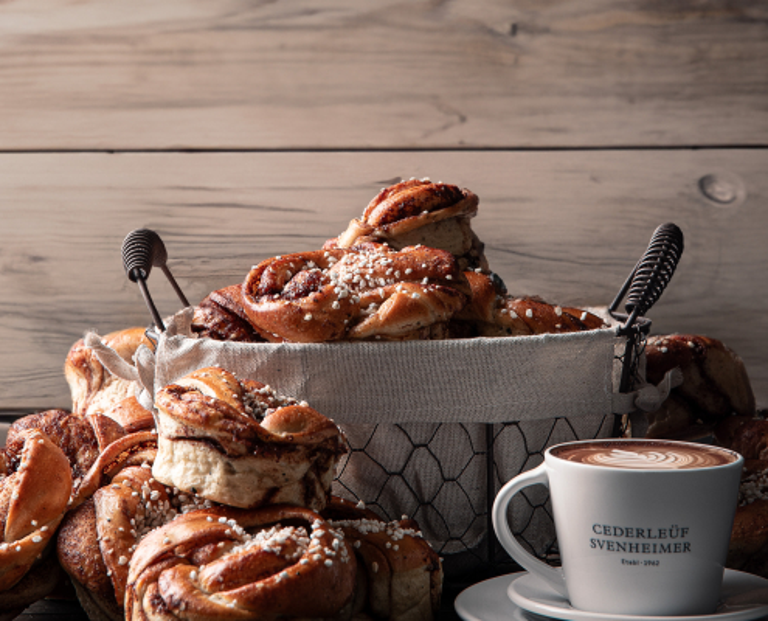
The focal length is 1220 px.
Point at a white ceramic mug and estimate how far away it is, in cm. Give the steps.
Pixel: (633, 527)
Edge pixels: (494, 514), (729, 536)
Size in pixels = √((729 - 494)² + (536 - 514)²) = 236 px
True size ≈ 10.3 cm
Depth = focal length × true size / size in pixels = 1220 × 10.3 / 236 = 53.2 cm
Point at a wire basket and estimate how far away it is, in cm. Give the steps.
Pixel: (467, 443)
Edge pixels: (146, 387), (626, 429)
Size in pixels = √((626 - 146)² + (429 - 387)²) = 482 px
True size ≈ 25.5 cm
Depth = focal length × true size / size in pixels = 1220 × 25.5 / 482 = 64.5 cm
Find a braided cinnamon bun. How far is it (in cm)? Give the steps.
Pixel: (354, 294)
Edge pixels: (244, 300), (467, 287)
Size in pixels = √((467 - 244)² + (300 - 287)²) = 223 px
True size ≈ 11.5 cm
Depth = focal length × true size / size in pixels = 1220 × 11.5 / 223 = 62.9 cm
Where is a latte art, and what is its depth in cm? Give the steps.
Pixel: (644, 455)
Edge pixels: (553, 452), (734, 457)
Size in pixels = √((734 - 553)² + (457 - 452)²) = 181 px
True size ≈ 8.3 cm
Depth = focal length × true size / size in pixels = 1220 × 8.3 / 181 = 55.9 cm
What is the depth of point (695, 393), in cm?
73.6
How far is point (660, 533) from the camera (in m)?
0.53
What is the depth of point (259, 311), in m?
0.63
